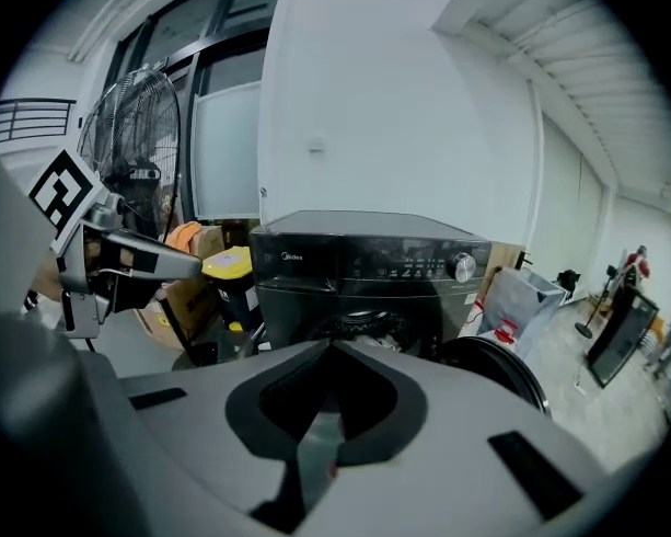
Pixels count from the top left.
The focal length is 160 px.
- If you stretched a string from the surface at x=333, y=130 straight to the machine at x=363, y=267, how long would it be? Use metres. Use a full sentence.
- From the surface at x=333, y=130 to the machine at x=363, y=267 it is 0.95 metres.
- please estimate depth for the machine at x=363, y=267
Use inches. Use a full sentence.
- The range from the camera to the machine at x=363, y=267 is 13 inches.
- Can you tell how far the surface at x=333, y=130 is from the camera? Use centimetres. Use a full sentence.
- From the lens, the surface at x=333, y=130 is about 81 centimetres away.
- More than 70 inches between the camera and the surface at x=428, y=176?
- no
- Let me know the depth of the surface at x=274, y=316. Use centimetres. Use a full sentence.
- Seen from the camera, the surface at x=274, y=316 lies at a depth of 41 centimetres.
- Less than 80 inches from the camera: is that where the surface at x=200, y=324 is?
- yes
